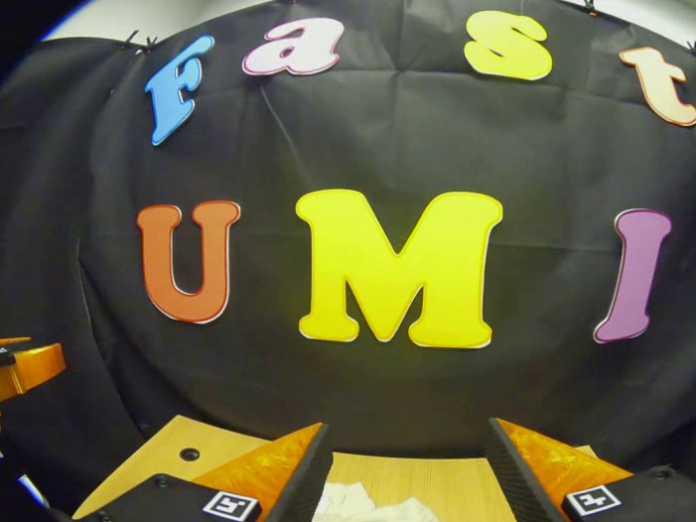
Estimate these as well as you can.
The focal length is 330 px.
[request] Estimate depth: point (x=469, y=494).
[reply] 46.9 cm
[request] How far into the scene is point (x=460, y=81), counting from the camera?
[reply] 52.0 cm
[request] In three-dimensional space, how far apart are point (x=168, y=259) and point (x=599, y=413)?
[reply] 111.6 cm
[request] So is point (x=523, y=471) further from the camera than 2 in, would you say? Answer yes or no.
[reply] yes
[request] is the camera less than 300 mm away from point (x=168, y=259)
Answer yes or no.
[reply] no
